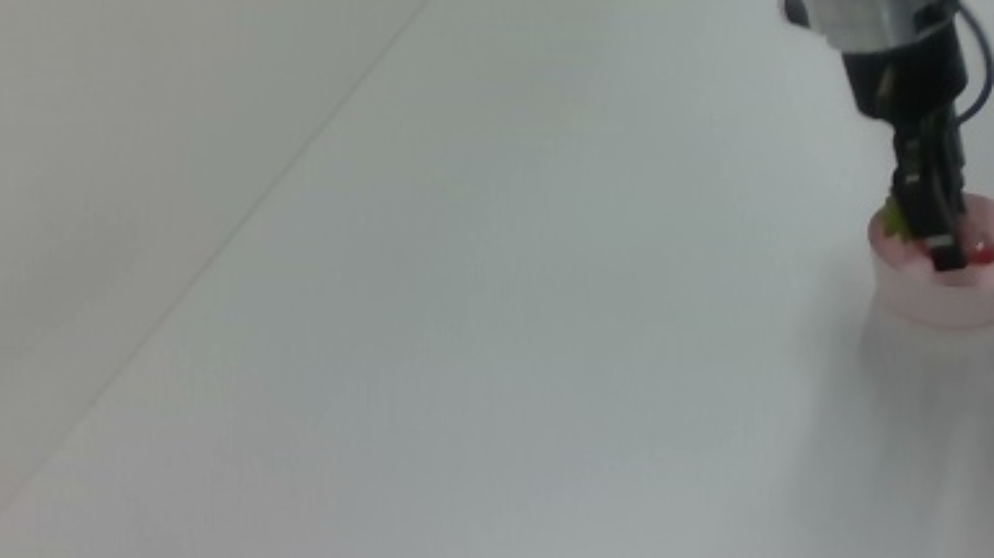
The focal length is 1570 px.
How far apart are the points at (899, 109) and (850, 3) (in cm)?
8.1
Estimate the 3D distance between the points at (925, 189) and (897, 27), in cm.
10.7
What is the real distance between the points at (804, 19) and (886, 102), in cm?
8.5
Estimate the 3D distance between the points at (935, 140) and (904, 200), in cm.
5.0
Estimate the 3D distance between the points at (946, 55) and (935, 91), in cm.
2.4
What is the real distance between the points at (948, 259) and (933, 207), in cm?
6.5
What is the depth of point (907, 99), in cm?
101.4
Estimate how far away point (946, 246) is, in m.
1.067
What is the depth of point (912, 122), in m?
1.021
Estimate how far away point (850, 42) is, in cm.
100.5
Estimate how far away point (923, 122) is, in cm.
102.2
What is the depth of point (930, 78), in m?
1.007
